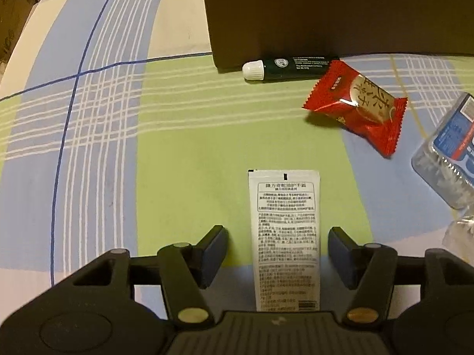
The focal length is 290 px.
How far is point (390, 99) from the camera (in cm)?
19.0
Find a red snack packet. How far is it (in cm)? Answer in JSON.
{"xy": [342, 94], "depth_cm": 18.4}
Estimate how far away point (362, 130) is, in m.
0.194
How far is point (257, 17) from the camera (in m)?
0.177
